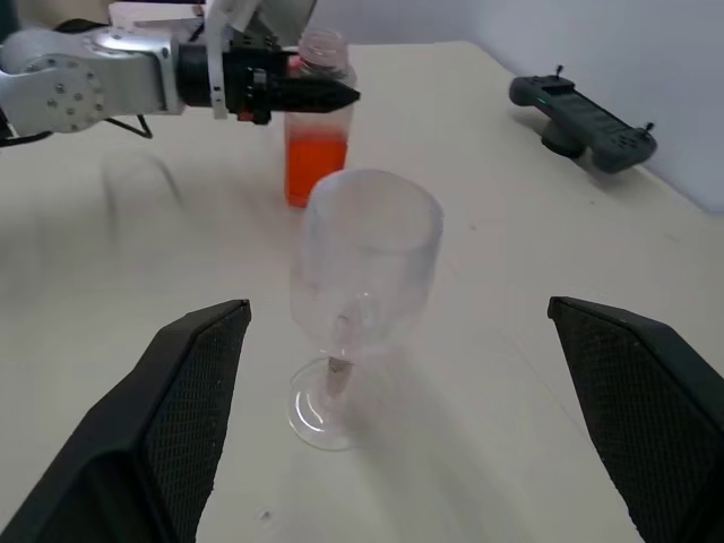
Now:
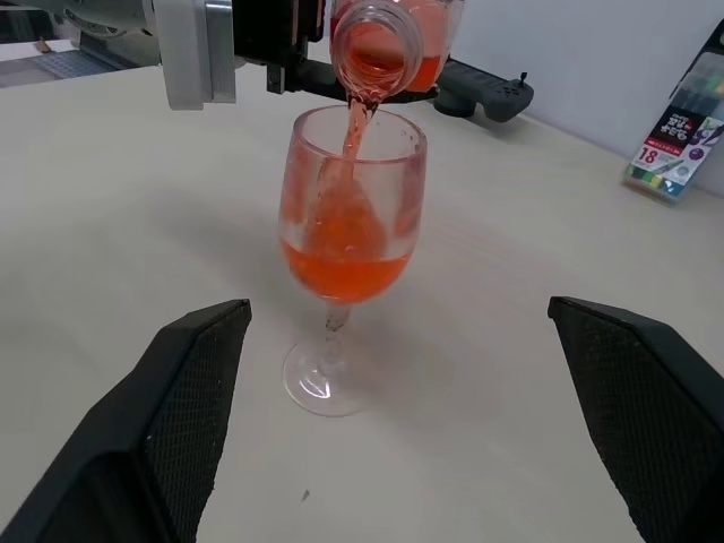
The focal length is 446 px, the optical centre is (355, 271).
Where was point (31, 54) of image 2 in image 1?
[184, 18]
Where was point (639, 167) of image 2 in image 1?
out of view
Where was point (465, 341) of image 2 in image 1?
[479, 411]
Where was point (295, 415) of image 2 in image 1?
[287, 439]
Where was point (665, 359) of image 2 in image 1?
on the gripper
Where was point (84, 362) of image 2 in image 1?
[127, 336]
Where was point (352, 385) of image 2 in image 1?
[349, 425]
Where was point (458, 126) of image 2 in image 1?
[562, 165]
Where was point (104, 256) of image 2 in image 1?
[174, 238]
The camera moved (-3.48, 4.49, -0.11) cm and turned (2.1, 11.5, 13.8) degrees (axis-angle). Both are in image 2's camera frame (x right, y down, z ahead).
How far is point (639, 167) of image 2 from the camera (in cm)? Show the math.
In image 1: out of view, so can't triangulate
Depth by eye ≈ 54.8 cm
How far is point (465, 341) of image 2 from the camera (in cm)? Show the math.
In image 1: (479, 411)
Lens distortion: small
Corrected for the turn = (479, 411) rotated by (-2.1, -11.5, -13.8) degrees = (419, 401)
Shift in y = 401 - 341 = 60 px
Pixels from centre = 401 - 271 = 130 px
Depth = (focal length · move down - pixels from centre · move ahead) / shift = (446 · 4.49 - 130 · (-0.11)) / 60 = (2002.54 - (-14.3)) / 60 = 2016.84 / 60 = 33.6 cm
